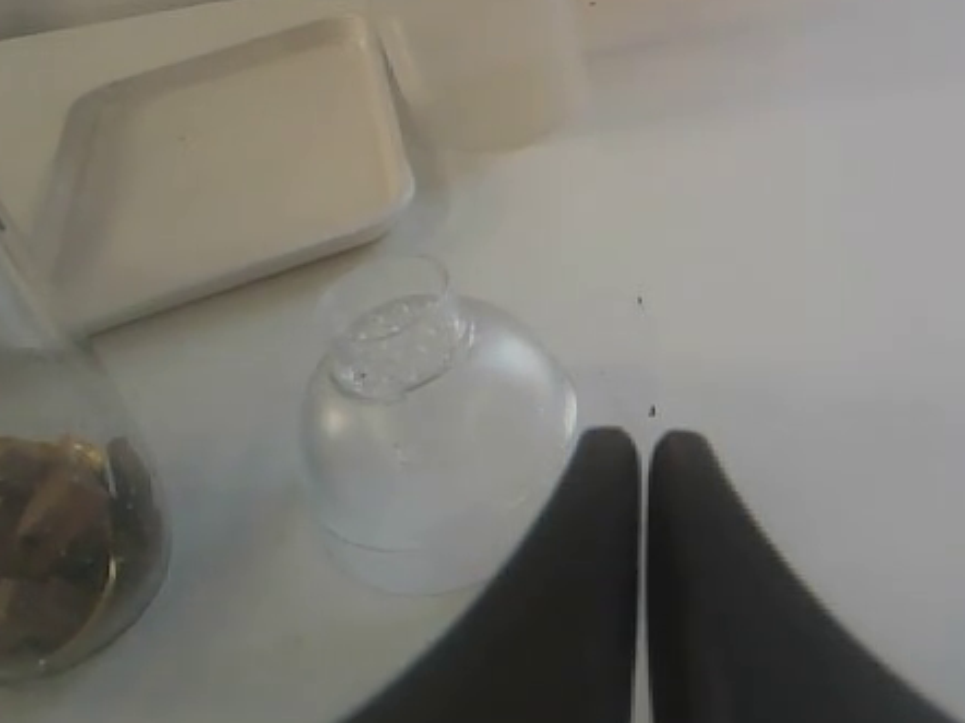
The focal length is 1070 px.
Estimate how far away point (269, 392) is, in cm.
40.3
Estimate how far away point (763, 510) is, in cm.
31.9
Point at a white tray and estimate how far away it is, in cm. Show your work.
Pixel: (230, 167)
Edge pixels: (35, 229), (394, 113)
Apparent size = sqrt((394 - 35)^2 + (229 - 113)^2) = 377 px
Physical size ≈ 17.9 cm
Depth = focal length * physical size / apparent size = 1070 * 17.9 / 377 = 50.8 cm
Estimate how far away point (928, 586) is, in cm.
29.0
